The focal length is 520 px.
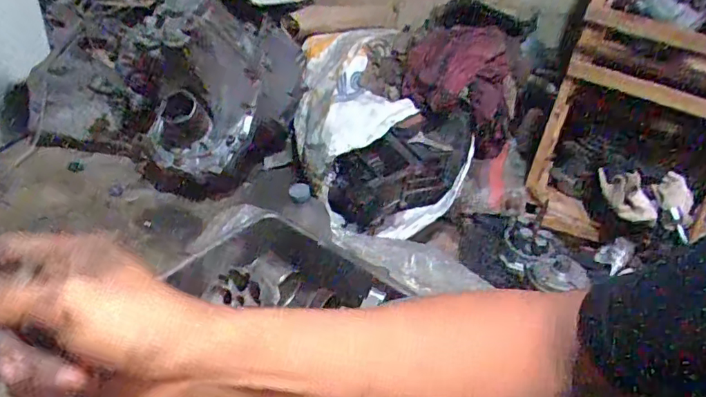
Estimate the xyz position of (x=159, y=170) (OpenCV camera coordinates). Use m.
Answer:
(-0.448, -0.065, 1.201)

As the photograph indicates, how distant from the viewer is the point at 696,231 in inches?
41.46

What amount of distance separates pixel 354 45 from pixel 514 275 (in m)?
0.650

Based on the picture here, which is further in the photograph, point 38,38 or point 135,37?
point 38,38

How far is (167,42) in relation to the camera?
3.506ft

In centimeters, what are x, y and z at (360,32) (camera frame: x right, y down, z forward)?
(1.9, -39.7, 124.2)

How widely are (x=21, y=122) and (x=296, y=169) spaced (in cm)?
70.9

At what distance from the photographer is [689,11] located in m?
0.973

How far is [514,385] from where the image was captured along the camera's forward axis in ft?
1.087

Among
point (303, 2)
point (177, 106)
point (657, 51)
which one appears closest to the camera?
point (657, 51)

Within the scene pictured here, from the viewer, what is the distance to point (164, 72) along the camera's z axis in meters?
1.081

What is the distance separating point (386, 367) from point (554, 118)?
101.0 centimetres

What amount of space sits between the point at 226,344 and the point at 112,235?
1077 millimetres

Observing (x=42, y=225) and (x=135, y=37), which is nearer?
(x=135, y=37)

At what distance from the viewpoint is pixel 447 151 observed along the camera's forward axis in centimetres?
117.1

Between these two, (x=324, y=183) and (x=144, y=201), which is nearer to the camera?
(x=324, y=183)

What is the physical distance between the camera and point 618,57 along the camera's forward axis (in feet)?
3.502

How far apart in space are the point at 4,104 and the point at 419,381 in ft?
4.430

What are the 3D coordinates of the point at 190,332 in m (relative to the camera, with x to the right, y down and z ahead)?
(-0.082, 0.068, 0.263)

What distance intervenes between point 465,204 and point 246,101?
0.567 m

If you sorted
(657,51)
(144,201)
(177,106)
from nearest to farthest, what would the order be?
(657,51)
(177,106)
(144,201)

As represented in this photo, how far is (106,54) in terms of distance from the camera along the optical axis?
117.2 cm

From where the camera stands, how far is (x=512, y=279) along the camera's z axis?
44.18 inches
